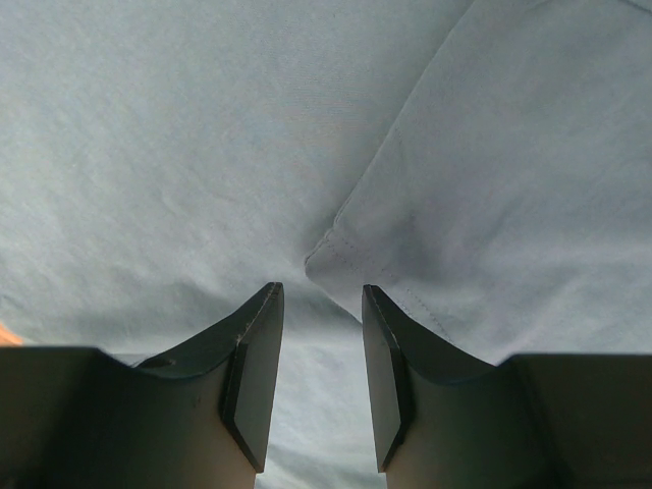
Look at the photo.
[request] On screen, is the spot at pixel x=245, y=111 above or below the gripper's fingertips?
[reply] above
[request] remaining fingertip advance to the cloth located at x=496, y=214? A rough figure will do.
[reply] 2 centimetres
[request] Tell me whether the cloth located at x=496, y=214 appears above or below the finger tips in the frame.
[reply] above
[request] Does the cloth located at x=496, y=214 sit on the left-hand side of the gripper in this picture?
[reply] no
